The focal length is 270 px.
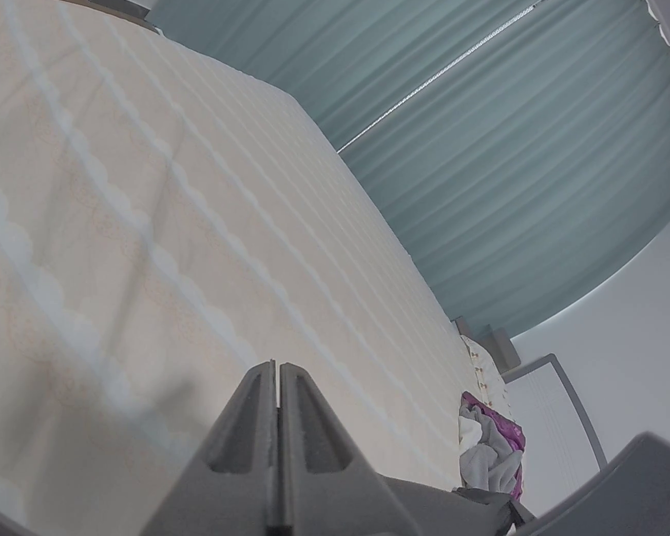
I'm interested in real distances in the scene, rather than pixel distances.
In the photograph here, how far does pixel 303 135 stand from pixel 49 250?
0.751 meters

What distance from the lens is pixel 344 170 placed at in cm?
98.8

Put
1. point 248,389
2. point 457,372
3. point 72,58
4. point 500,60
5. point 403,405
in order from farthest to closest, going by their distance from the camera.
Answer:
point 500,60
point 457,372
point 403,405
point 72,58
point 248,389

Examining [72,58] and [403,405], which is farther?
[403,405]

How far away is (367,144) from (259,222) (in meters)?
1.246

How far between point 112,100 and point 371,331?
1.390 feet

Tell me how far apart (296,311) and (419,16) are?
1.583 meters

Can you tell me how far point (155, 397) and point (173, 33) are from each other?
2111mm

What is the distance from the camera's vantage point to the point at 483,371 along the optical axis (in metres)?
1.243

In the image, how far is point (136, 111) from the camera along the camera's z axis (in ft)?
0.591

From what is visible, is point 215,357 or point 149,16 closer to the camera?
point 215,357

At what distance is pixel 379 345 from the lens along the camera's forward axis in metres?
0.398

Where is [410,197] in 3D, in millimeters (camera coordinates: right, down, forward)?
(423, -374, 1443)

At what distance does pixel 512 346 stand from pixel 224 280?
2092mm

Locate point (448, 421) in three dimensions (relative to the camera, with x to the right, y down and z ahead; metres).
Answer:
(0.250, 0.326, 0.528)

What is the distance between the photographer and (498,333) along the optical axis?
178.5 cm

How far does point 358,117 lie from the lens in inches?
50.42

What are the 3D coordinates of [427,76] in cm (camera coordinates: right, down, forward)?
(51.8, -94.2, 115.0)

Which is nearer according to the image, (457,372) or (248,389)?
(248,389)

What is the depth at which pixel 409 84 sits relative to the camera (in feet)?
3.869

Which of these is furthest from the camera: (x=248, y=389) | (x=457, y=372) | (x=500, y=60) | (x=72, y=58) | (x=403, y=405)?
(x=500, y=60)

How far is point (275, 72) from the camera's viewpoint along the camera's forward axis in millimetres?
1205

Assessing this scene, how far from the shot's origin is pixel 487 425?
593 millimetres
